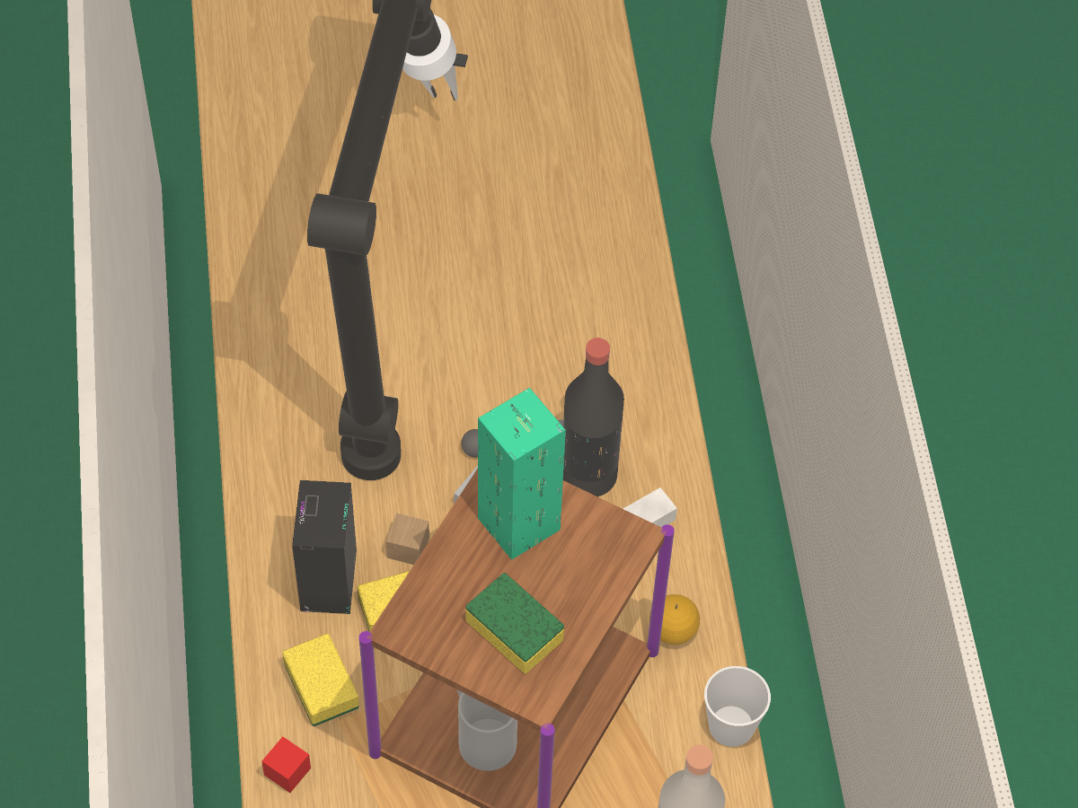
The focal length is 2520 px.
What's the camera depth reading for the cube seen at (407, 539)?
=> 3.3m
Please give distance of pixel (1009, 207) from the box seen at (324, 547).
=> 2.0m
8m — is pixel (1009, 207) closer than that to the camera?
=> Yes
Judge whether pixel (470, 579) lies more than 6m away from the camera.
=> No
What's the range from the camera to the box seen at (324, 547)?
=> 3.1m
So how far is the cube seen at (407, 539) from pixel (584, 576)?
=> 0.4m
